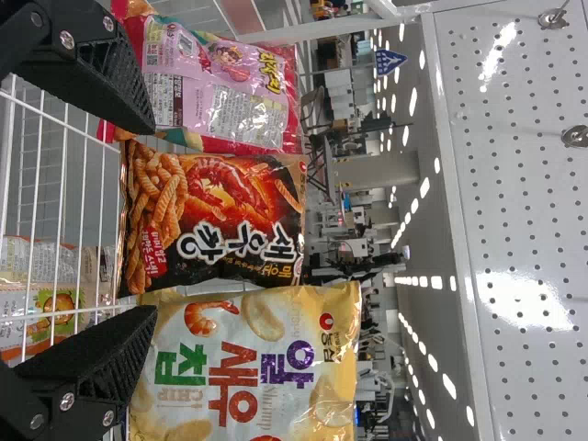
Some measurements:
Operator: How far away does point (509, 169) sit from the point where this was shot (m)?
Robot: The depth is 0.396 metres.
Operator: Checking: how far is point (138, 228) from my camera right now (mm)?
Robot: Its depth is about 367 millimetres.
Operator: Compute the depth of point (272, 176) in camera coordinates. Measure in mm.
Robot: 406 millimetres.
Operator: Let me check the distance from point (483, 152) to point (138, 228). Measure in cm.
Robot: 38.2 centimetres
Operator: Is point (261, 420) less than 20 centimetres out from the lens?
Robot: No
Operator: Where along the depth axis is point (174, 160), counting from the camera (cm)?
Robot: 37.8 centimetres from the camera.
